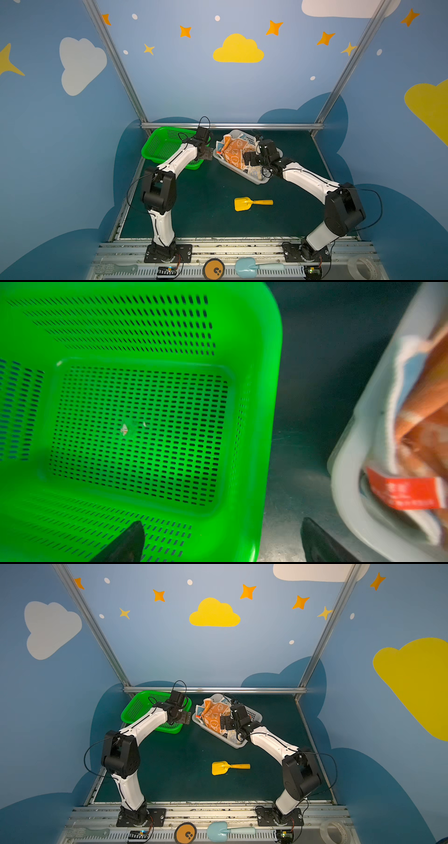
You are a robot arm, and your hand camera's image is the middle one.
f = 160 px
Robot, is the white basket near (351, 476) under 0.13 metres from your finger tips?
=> Yes
